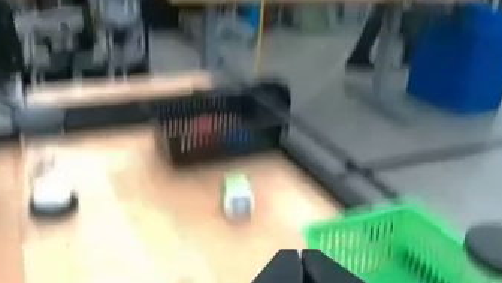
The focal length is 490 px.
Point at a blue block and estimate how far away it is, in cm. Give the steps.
Location: (466, 48)
Endpoints: (447, 110), (479, 4)
Size in the image = sqrt((479 - 447)^2 + (110 - 4)^2) = 111 px
Real size ≈ 66.2 cm
Distance from the camera = focal length * real size / size in the image = 490 * 66.2 / 111 = 292.2 cm
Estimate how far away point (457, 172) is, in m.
2.41
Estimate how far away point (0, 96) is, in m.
0.60
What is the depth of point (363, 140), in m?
2.69
